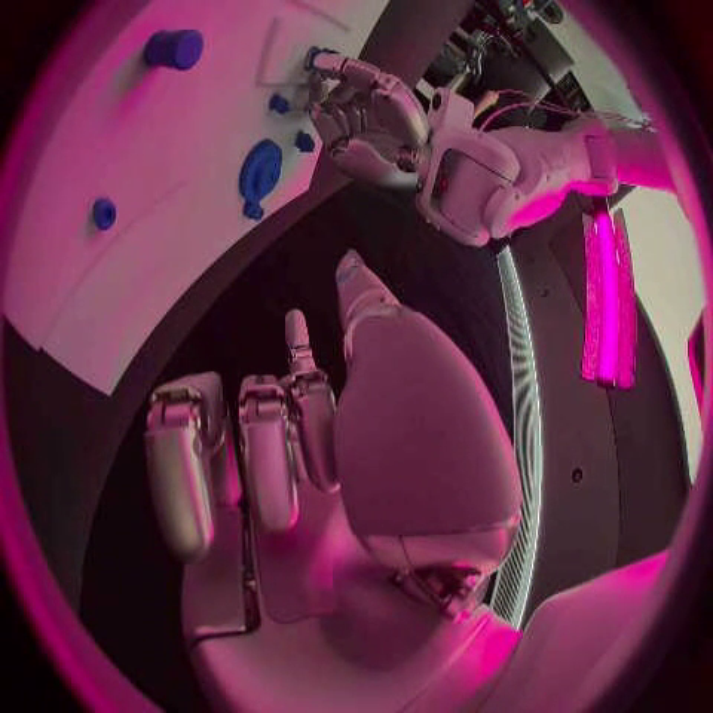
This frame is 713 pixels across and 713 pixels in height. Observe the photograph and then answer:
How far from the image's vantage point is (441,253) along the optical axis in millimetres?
1399

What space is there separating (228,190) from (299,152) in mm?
124

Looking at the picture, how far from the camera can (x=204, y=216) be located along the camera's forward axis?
0.481 ft

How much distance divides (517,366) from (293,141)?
6.435ft

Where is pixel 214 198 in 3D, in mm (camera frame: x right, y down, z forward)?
(-133, -124, 146)

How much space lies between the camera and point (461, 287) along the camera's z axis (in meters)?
1.380

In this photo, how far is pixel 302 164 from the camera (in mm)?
247

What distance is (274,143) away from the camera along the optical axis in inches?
6.17

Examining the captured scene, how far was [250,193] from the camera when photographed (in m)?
0.176

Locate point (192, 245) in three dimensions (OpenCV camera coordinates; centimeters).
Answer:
(-16.2, -9.1, 15.5)

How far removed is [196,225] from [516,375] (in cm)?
199.4

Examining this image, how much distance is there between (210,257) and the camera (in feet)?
0.641

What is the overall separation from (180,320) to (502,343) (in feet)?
6.620

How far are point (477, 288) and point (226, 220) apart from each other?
1.892 m

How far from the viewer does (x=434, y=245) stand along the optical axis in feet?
4.523

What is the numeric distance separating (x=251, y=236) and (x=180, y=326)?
153 millimetres

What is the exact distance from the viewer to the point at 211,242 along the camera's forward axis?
0.183 m

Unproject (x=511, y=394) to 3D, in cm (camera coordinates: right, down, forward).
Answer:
(130.8, 24.8, 131.3)
